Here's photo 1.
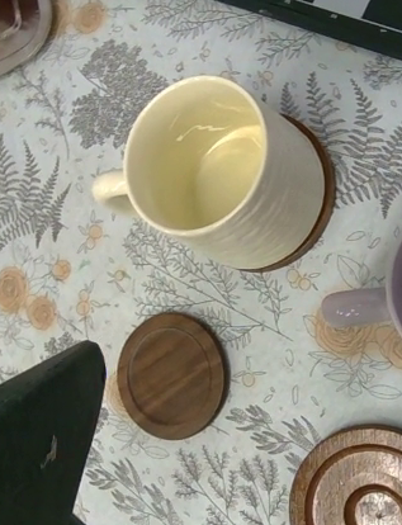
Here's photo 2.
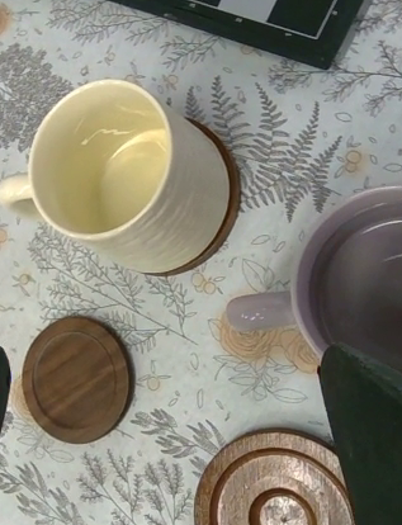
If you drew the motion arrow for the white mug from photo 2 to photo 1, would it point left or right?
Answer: right
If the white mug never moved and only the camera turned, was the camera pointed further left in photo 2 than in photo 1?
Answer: no
